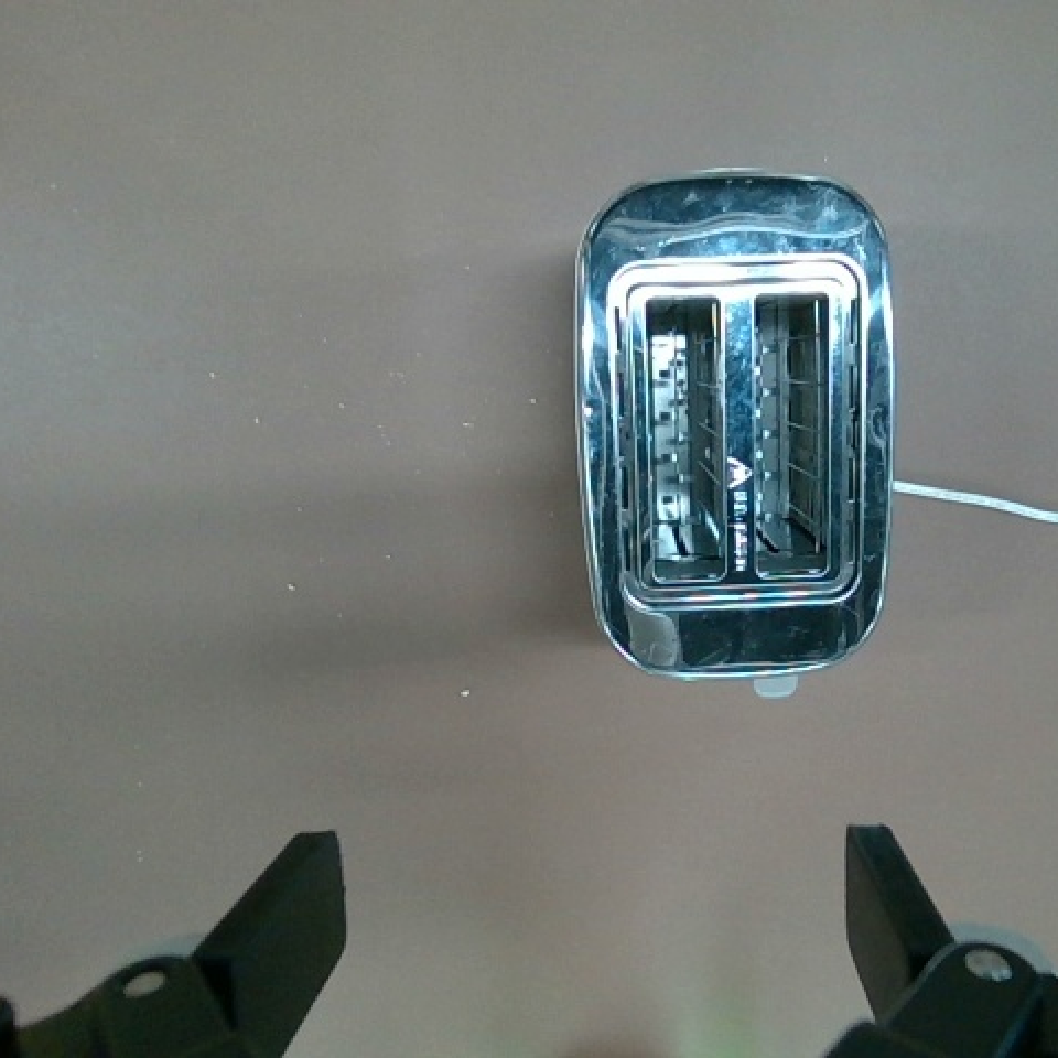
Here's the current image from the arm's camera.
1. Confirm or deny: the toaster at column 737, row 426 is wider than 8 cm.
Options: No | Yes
Yes
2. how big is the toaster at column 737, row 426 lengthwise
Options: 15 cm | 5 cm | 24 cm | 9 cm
24 cm
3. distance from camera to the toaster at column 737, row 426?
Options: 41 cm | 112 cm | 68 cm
41 cm
